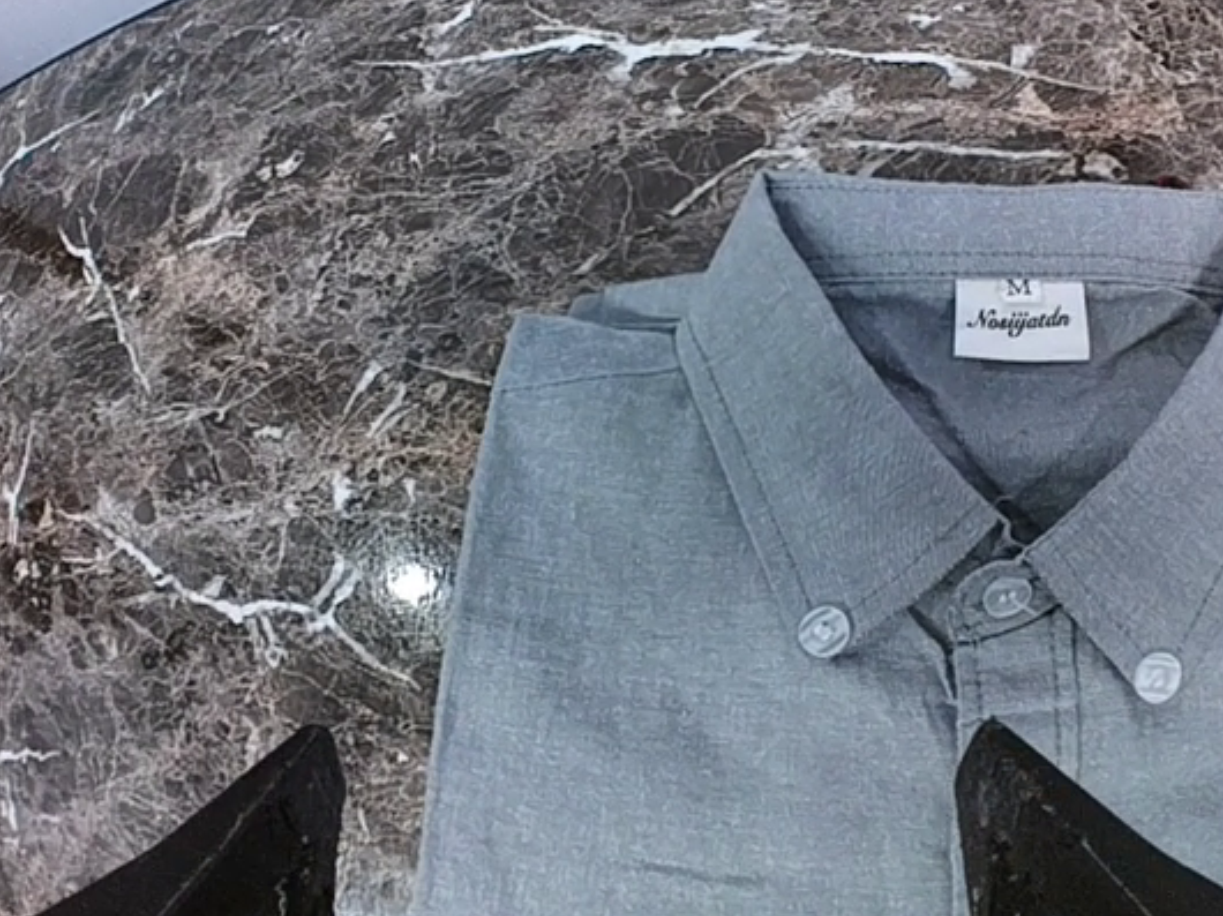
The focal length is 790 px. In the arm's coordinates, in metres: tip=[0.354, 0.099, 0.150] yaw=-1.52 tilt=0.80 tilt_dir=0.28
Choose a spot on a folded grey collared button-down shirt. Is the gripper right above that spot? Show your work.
Folded grey collared button-down shirt: pixel (693, 697)
Going straight down, the gripper lands at: (733, 716)
Gap right in the picture: about -0.010 m
Gap up in the picture: about 0.004 m
Picture right, in the arm's axes = (cos(yaw), sin(yaw)) = (cos(-1.52), sin(-1.52)) = (0.051, -0.999)
Picture up, in the arm's axes = (-sin(yaw), cos(yaw)) = (0.999, 0.051)
Move = gap right * picture right + gap up * picture up = -0.010 * (0.051, -0.999) + 0.004 * (0.999, 0.051) = (0.003, 0.010) m
New position = tip + move = (0.354, 0.099) + (0.003, 0.010) = (0.357, 0.109) m
Distance to move = sqrt(0.003^2 + 0.010^2) = 0.010 m
Lined up (within 0.02 m)? 0.010 < 0.02, so yes
